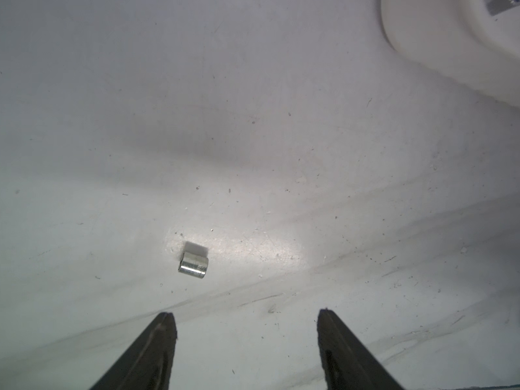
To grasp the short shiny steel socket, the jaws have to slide left.
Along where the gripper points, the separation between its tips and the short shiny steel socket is 2.5in.
